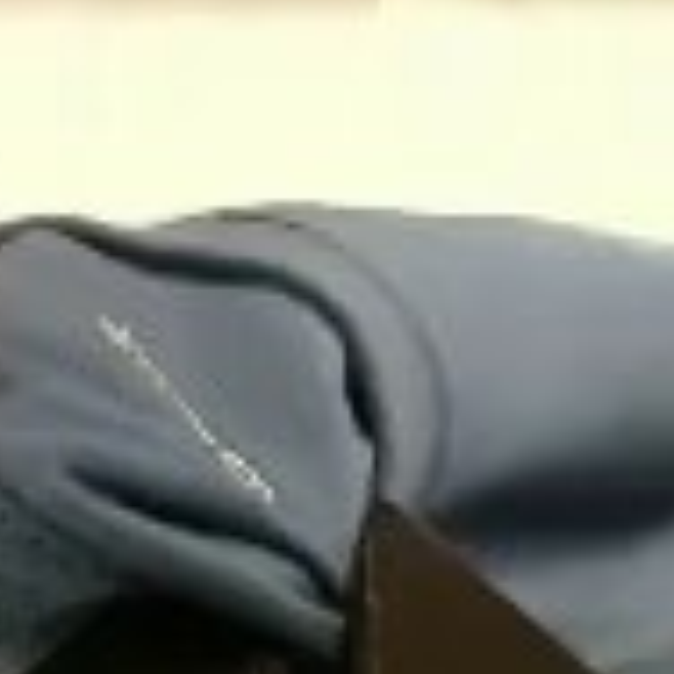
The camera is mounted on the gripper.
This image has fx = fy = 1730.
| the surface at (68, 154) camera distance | 70.5 centimetres |
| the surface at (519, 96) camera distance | 95.7 centimetres |
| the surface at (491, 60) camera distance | 94.9 centimetres |
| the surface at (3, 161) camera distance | 68.0 centimetres |
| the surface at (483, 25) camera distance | 95.5 centimetres |
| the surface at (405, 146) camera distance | 86.9 centimetres |
